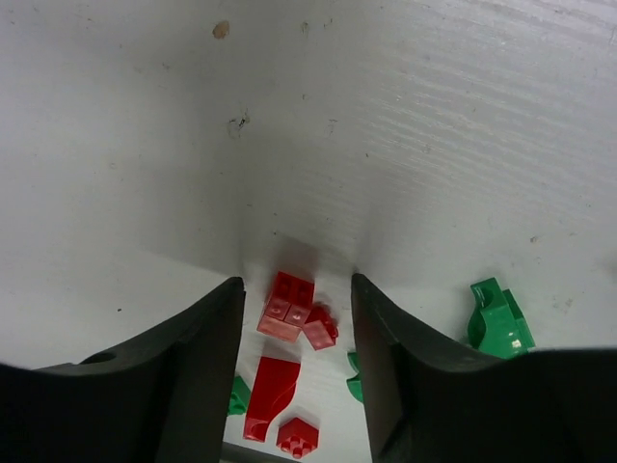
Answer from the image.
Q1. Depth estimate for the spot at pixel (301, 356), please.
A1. 6.9 in

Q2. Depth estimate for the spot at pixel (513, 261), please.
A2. 5.5 in

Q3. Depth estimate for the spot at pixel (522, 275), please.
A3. 5.5 in

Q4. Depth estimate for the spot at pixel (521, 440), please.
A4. 1.3 in

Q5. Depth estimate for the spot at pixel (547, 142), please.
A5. 4.6 in

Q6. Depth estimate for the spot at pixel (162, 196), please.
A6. 5.5 in

